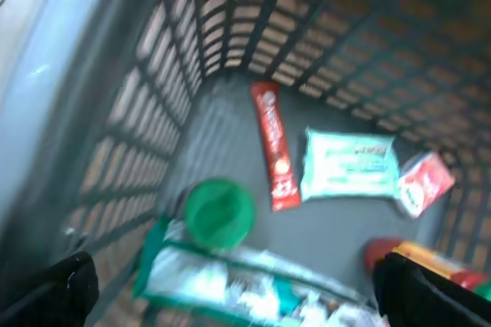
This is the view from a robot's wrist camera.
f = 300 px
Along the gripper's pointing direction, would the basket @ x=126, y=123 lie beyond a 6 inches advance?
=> No.
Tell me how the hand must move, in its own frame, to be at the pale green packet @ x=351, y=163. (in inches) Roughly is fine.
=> Right: 5 inches / down: 3 inches / forward: 10 inches.
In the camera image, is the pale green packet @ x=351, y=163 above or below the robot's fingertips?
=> Above.
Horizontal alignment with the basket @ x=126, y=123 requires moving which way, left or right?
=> Left.
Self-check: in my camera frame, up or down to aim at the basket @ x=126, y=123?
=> Up.
